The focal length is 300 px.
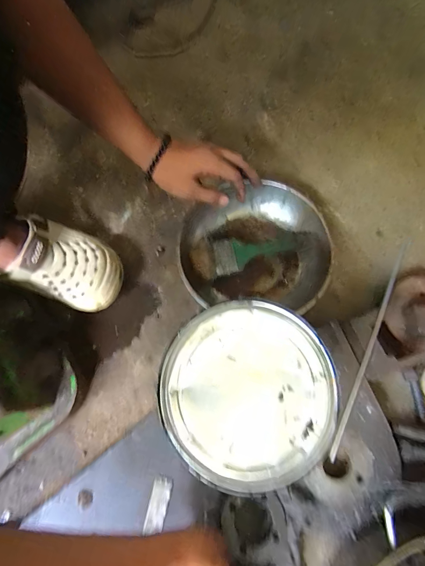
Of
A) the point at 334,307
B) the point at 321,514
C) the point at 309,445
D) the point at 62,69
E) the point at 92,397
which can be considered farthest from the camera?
the point at 334,307

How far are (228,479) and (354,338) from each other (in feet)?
0.878

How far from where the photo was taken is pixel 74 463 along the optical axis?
1.404 ft

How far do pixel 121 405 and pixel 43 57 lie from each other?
44.1 centimetres

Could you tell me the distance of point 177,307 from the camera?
0.507m

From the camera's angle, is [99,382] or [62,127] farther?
[62,127]

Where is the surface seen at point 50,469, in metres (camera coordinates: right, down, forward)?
(-0.229, 0.264, 0.425)

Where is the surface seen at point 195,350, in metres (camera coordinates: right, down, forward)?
(-0.016, 0.063, 0.279)

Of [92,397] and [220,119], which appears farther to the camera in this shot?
[220,119]

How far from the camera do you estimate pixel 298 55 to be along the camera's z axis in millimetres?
727

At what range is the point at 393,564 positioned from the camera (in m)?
0.324

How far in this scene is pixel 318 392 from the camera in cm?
26.8

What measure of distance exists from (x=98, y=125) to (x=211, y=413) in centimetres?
33.8

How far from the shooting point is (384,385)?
18.94 inches

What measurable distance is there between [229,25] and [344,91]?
36.0cm

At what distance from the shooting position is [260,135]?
2.126 feet

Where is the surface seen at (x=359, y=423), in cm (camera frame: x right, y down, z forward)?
(20.4, 19.7, 41.8)

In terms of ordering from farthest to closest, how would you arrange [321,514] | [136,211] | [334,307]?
[136,211], [334,307], [321,514]

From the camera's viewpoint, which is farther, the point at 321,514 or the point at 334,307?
the point at 334,307

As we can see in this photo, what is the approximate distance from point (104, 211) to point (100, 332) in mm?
234

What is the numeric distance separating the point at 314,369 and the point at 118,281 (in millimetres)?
327

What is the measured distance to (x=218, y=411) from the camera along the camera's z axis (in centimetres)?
26.5

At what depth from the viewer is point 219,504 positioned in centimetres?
40.1
